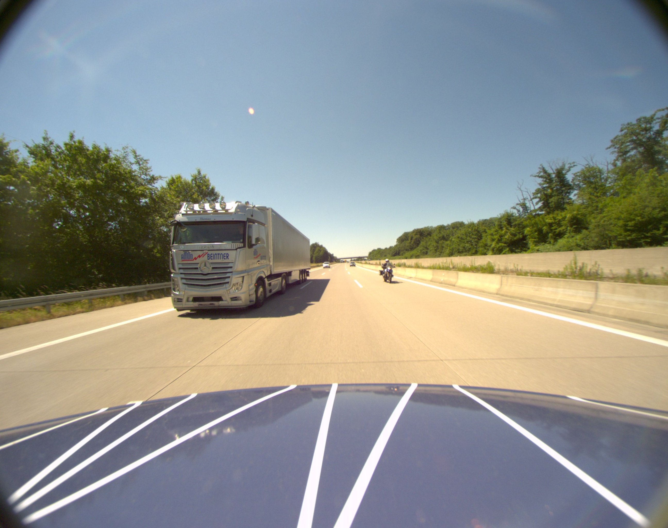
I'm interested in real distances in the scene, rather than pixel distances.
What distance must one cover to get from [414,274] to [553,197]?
78607mm

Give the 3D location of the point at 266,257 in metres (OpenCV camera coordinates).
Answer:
(-2.73, -0.34, 9.30)

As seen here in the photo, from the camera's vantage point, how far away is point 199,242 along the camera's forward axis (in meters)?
8.60

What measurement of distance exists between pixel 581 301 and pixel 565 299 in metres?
0.46

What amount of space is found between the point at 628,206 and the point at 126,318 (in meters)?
42.1

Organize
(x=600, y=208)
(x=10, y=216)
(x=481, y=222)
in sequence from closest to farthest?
(x=10, y=216), (x=600, y=208), (x=481, y=222)

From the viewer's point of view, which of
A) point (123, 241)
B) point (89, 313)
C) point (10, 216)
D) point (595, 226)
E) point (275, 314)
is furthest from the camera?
point (595, 226)

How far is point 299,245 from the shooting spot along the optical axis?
16.8 m

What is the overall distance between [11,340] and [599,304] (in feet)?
48.4

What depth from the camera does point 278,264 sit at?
10.9 metres

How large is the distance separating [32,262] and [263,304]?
1135 centimetres

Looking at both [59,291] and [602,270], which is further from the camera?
[59,291]

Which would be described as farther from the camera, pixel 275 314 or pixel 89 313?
pixel 89 313

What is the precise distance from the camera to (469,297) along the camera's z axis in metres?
10.2

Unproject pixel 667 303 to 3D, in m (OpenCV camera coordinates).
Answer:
(6.75, 0.75, 4.76)

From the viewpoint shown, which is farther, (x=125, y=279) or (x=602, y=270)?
(x=125, y=279)

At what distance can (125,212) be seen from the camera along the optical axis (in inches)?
583

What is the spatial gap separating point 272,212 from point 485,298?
965cm

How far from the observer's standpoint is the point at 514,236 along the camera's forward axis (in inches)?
1624

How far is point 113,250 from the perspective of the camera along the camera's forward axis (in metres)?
14.5

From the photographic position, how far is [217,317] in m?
7.66

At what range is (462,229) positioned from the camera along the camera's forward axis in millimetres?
59996

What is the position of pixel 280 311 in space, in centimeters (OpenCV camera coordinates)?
(-193, 159, 831)
